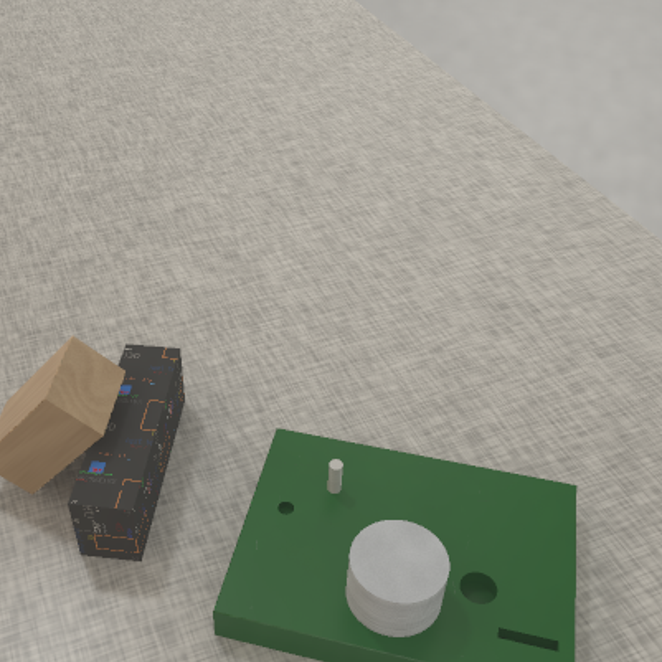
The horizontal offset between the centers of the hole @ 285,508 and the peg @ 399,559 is 70 mm.
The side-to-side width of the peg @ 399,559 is 44 mm.
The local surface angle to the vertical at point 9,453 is 0°.
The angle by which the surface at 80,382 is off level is 41°.
